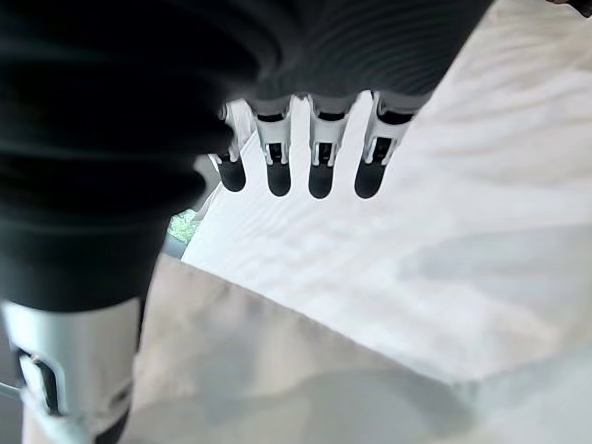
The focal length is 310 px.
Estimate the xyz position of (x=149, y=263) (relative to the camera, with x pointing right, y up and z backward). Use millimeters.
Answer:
(-30, -9, -63)

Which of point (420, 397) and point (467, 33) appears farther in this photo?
point (420, 397)

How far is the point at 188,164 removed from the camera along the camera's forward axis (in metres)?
0.060

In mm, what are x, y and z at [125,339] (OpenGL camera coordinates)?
(-39, -27, -68)

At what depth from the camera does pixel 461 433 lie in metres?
0.123

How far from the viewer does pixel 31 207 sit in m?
0.047

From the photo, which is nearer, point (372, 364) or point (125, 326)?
point (125, 326)

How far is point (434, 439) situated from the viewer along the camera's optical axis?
126 millimetres

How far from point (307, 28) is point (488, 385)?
0.143m

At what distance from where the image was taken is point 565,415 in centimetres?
10.8

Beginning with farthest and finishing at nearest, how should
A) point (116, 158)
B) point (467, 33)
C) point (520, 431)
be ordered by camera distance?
1. point (520, 431)
2. point (467, 33)
3. point (116, 158)

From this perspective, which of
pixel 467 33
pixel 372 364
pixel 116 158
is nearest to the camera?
pixel 116 158

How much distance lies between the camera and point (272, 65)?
6.7 centimetres

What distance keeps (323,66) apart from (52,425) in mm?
108

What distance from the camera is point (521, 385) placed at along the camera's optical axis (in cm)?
12.2

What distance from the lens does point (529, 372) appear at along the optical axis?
123 millimetres

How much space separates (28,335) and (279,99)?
0.311ft

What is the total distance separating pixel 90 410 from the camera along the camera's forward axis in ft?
0.223

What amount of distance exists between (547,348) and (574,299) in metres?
0.023

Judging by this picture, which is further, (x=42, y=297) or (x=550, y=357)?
(x=550, y=357)

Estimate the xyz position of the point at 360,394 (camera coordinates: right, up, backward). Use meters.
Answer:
(0.030, -0.081, -0.147)

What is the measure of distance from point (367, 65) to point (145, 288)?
2.93 inches
